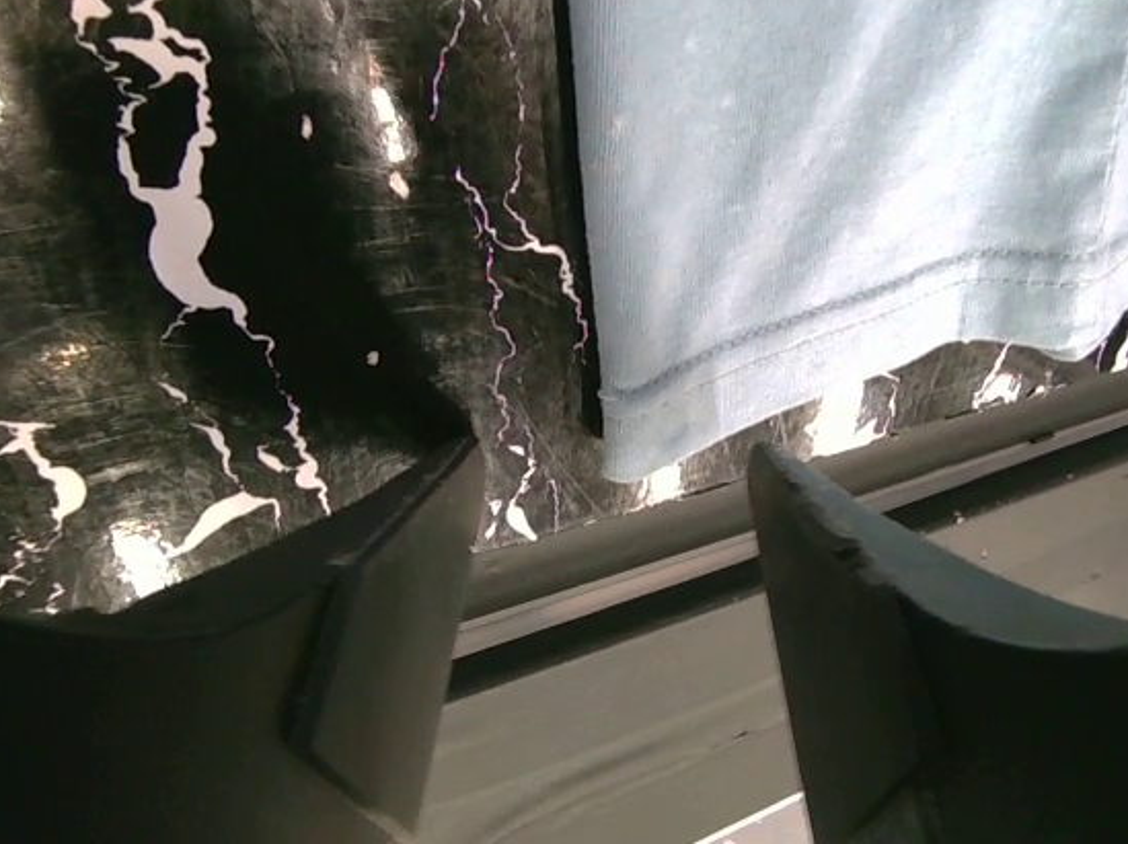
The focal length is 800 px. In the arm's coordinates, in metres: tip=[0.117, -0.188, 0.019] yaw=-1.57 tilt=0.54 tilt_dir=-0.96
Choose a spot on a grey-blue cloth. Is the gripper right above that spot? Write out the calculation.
Grey-blue cloth: at (911, 105)
Where the gripper would land: (579, 422)
Error right in the picture ≈ 0.068 m
Error up in the picture ≈ 0.056 m
Picture right, in the arm's axes = (cos(yaw), sin(yaw)) = (cos(-1.57), sin(-1.57)) = (0.001, -1.000)
Picture up, in the arm's axes = (-sin(yaw), cos(yaw)) = (1.000, 0.001)
Move = error right × picture right + error up × picture up = 0.068 × (0.001, -1.000) + 0.056 × (1.000, 0.001) = (0.056, -0.068) m
Goal = tip + move = (0.117, -0.188) + (0.056, -0.068) = (0.173, -0.256) m
Distance to move = √(0.056² + (-0.068)²) = 0.088 m
Lined up (within 0.02 m)? 0.088 ≥ 0.02, so no
